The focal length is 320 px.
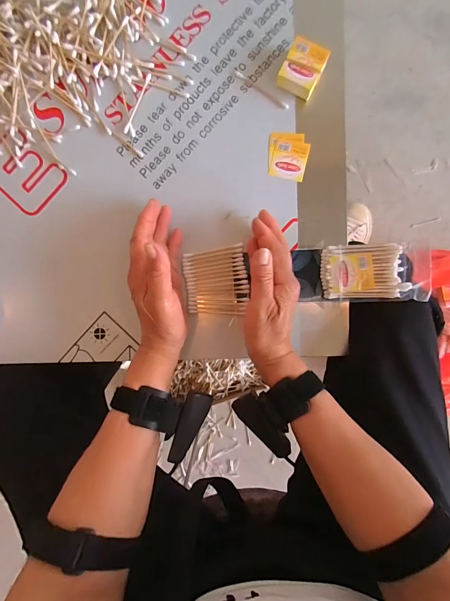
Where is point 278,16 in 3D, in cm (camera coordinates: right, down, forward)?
(6.1, -32.1, 36.4)

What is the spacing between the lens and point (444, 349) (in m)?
0.689

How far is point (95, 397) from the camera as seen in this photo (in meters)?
0.459

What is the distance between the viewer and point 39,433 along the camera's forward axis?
15.50 inches

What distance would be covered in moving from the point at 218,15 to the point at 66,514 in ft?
1.704

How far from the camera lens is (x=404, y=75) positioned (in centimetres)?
81.0

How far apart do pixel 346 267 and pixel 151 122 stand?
0.279 metres

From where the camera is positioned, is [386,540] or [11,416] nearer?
[386,540]

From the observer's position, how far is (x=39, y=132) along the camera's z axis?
0.372m

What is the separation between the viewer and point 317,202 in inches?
14.66

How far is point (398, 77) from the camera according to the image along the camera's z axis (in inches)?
31.97

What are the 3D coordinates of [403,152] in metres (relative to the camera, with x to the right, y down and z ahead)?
(0.445, -0.369, 0.805)

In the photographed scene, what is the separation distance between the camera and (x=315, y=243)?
1.224 ft

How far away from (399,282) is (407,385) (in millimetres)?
108

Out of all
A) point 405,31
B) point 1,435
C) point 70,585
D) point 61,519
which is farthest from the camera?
point 405,31

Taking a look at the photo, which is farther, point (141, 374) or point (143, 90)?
point (143, 90)

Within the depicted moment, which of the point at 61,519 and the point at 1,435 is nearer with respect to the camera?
the point at 61,519

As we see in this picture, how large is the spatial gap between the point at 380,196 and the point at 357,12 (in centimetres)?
47.8

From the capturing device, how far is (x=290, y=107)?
367mm

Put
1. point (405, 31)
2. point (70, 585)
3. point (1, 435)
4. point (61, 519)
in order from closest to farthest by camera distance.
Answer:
point (70, 585) < point (61, 519) < point (1, 435) < point (405, 31)

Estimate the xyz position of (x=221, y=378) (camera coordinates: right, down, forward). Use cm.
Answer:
(-0.9, 18.5, 76.4)

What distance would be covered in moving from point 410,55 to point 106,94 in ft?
2.727

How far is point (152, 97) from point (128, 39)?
0.210ft
